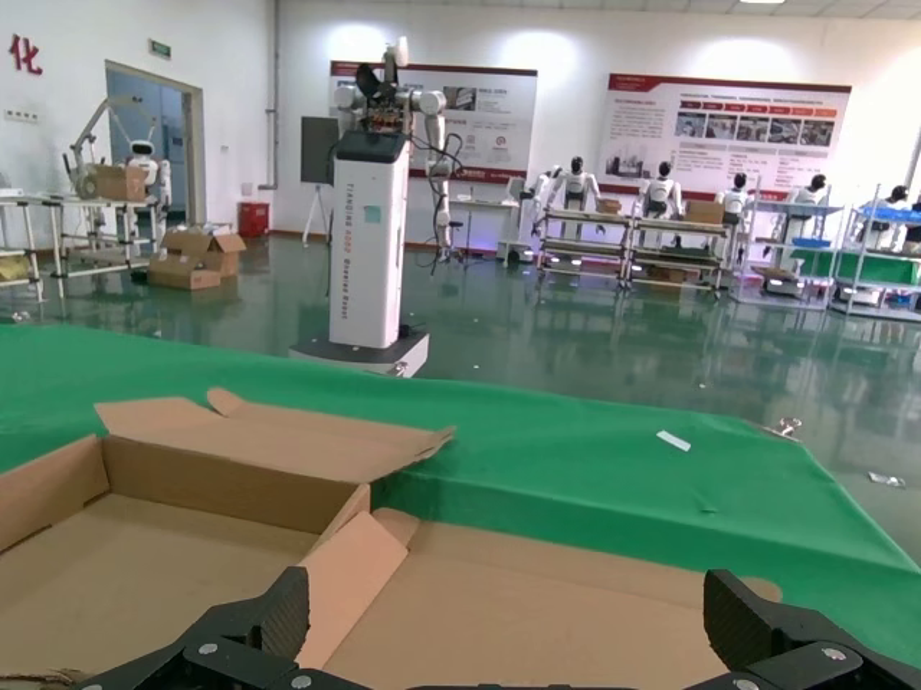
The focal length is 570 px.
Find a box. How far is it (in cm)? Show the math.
Location: (698, 212)
Edge pixels: (686, 210), (723, 214)
Apparent size = √((723 - 686)² + (214 - 210)²) = 37 px
Physical size ≈ 36.9 cm
Depth = focal length · physical size / apparent size = 570 · 36.9 / 37 = 568.5 cm
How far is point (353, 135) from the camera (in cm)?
245.1
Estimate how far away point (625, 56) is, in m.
6.062
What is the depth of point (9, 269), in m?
3.963
